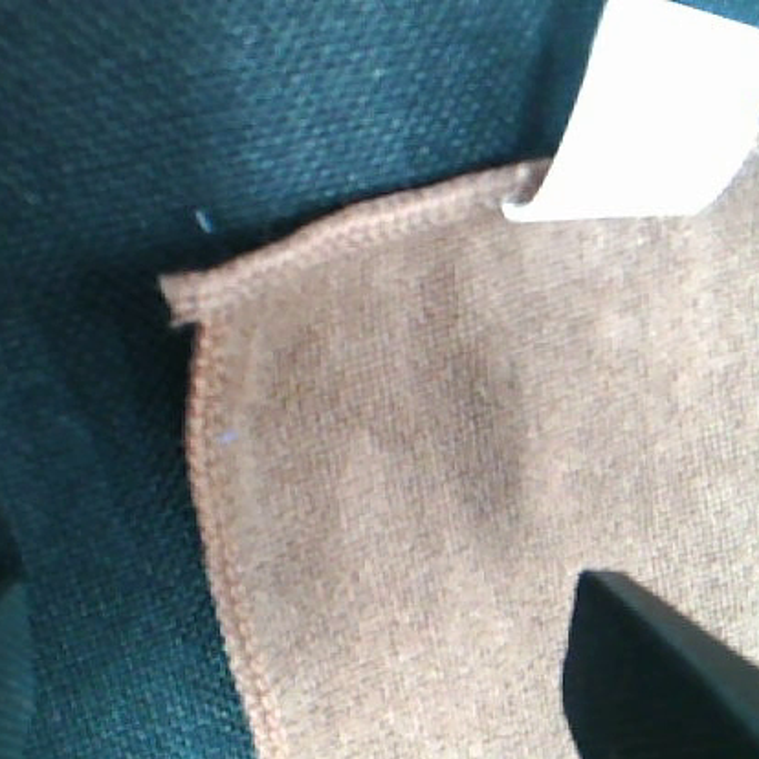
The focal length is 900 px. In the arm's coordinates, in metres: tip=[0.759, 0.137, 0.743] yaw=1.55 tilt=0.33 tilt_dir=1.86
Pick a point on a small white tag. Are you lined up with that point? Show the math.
Small white tag: at (677, 83)
Spot straight below the gripper: (289, 626)
Gap right in the image ≈ 0.054 m
Gap up in the image ≈ 0.073 m
Image right, in the arm's axes = (cos(yaw), sin(yaw)) = (cos(1.55), sin(1.55)) = (0.021, 1.000)
Image up, in the arm's axes = (-sin(yaw), cos(yaw)) = (-1.000, 0.021)
Move = gap right * image right + gap up * image up = 0.054 * (0.021, 1.000) + 0.073 * (-1.000, 0.021) = (-0.072, 0.056) m
Goal = tip + move = (0.759, 0.137) + (-0.072, 0.056) = (0.687, 0.193) m
Distance to move = sqrt((-0.072)^2 + 0.056^2) = 0.091 m
Lined up (within 0.02 m)? 0.091 >= 0.02, so no
